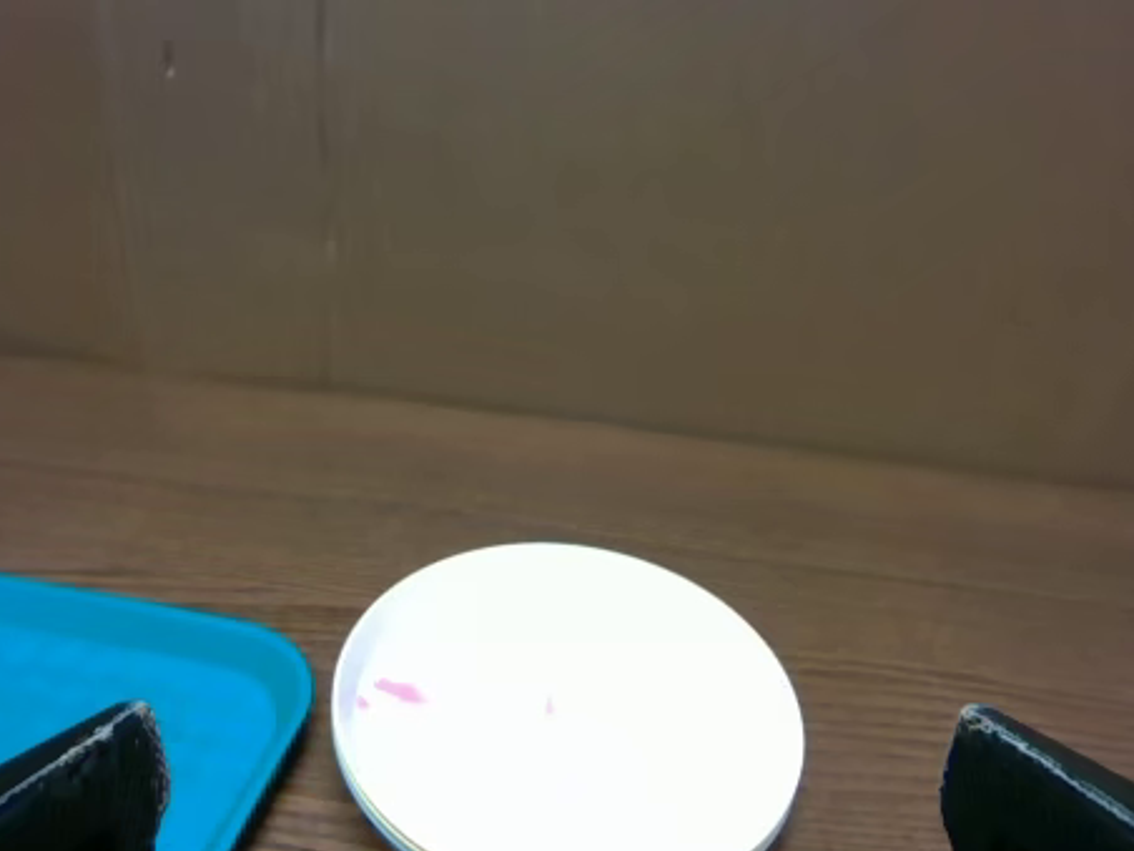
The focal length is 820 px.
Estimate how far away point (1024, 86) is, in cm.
49.6
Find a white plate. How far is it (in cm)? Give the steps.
Location: (555, 804)
Edge pixels: (332, 722), (801, 722)
Size in pixels = 801 - 332 = 469 px
Real size ≈ 18.0 cm
Depth = focal length * real size / size in pixels = 820 * 18.0 / 469 = 31.5 cm
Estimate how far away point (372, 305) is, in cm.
60.3
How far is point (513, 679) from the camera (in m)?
0.346
